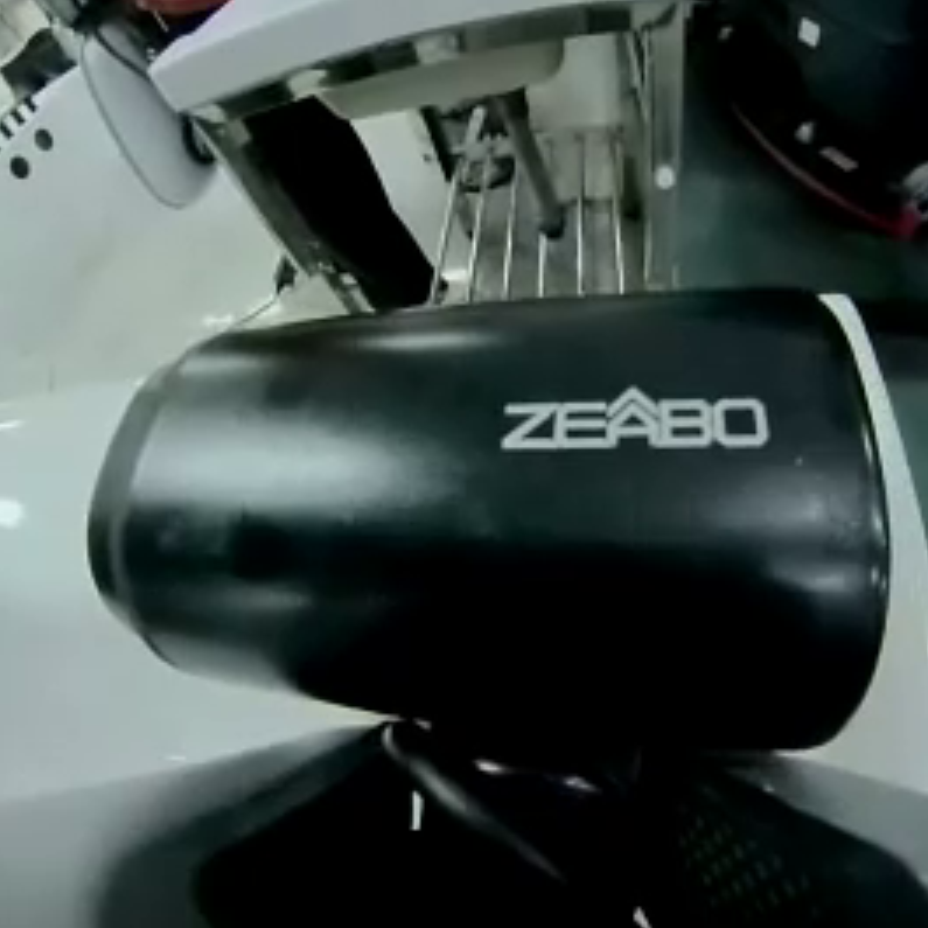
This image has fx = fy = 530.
Please work out how wide the black hair dryer at (x=502, y=520) is. 2.6 inches
Give the depth of the black hair dryer at (x=502, y=520) relative to the camera. 2.8 inches
